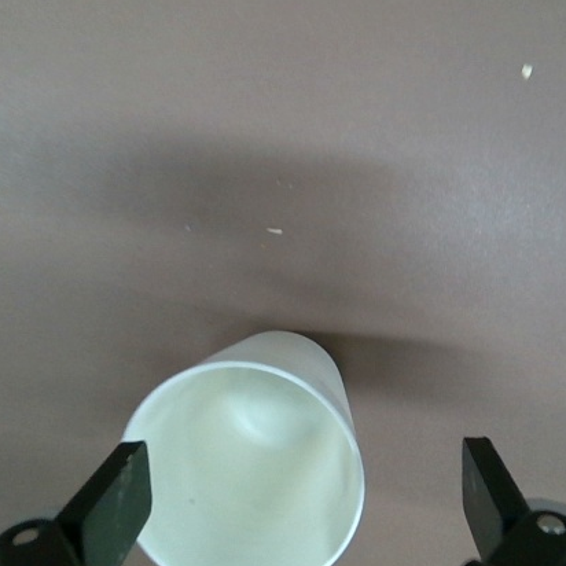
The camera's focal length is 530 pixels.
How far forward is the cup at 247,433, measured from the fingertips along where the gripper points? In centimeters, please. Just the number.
6.9
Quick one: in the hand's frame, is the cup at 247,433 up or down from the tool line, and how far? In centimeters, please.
down by 2.8
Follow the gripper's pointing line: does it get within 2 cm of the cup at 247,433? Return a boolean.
false
